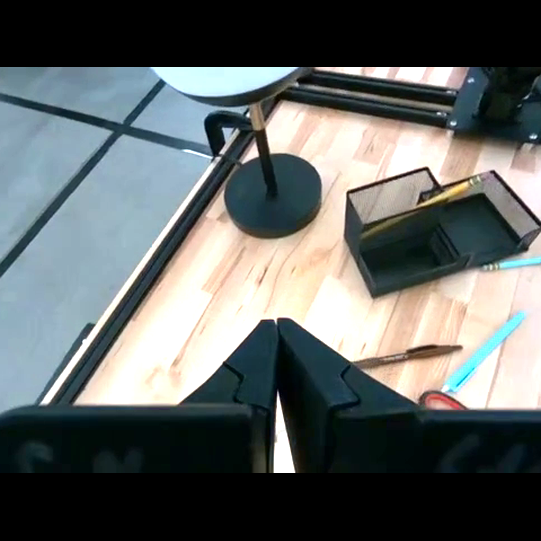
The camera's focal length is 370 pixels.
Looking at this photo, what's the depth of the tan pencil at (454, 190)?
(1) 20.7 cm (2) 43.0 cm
2
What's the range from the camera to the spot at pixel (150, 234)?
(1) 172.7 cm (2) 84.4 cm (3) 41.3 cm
1
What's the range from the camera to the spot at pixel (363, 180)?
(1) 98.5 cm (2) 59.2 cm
2
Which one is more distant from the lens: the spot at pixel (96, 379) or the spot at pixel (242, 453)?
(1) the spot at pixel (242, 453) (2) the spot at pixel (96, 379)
2
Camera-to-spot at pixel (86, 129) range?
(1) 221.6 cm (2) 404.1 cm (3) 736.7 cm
1
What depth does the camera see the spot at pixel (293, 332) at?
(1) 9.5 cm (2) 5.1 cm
1
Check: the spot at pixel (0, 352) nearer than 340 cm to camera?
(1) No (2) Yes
2
